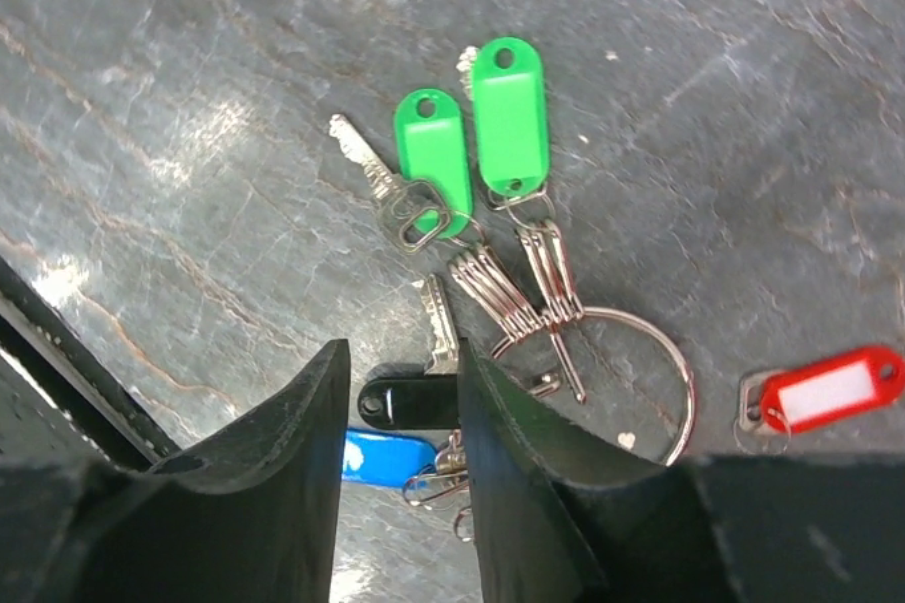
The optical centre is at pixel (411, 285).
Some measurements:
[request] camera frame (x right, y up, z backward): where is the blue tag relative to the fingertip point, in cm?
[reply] (-0.7, -4.9, -7.3)
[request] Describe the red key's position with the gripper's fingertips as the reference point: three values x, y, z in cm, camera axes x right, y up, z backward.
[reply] (15.5, -1.6, -4.6)
